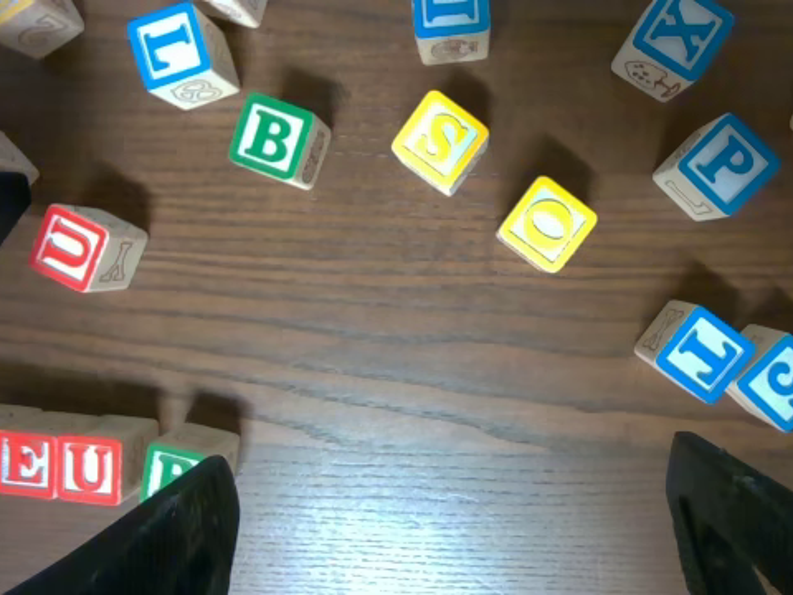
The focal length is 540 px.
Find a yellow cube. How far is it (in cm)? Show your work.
Position in the image: (443, 138)
Endpoints: (410, 119), (472, 166)
Size in the image = √((472 - 410)² + (166 - 119)²) = 78 px
Physical size ≈ 3.2 cm
Distance from the camera = focal length × physical size / size in the image = 540 × 3.2 / 78 = 22.2 cm
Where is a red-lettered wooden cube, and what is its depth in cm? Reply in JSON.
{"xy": [90, 247], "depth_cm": 23.0}
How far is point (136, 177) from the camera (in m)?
0.257
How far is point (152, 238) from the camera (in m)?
0.258
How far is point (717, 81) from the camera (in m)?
0.236
